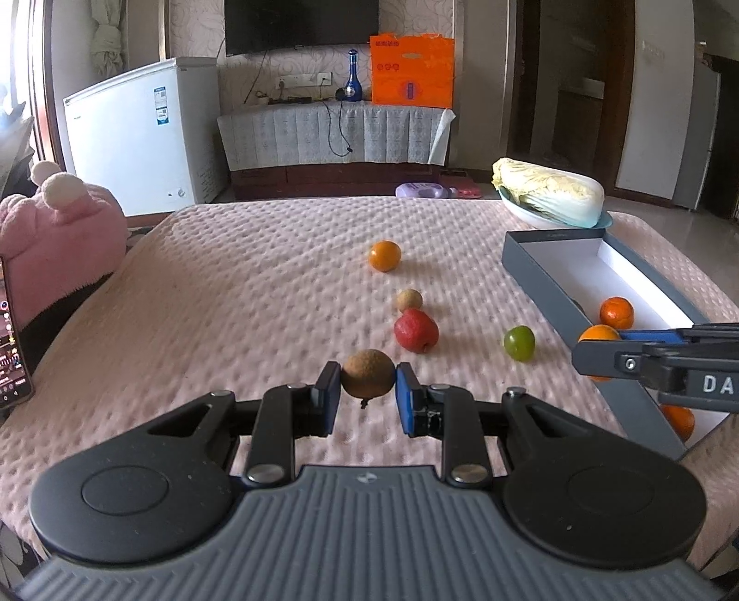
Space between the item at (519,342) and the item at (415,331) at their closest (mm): 57 mm
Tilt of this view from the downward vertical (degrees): 52 degrees
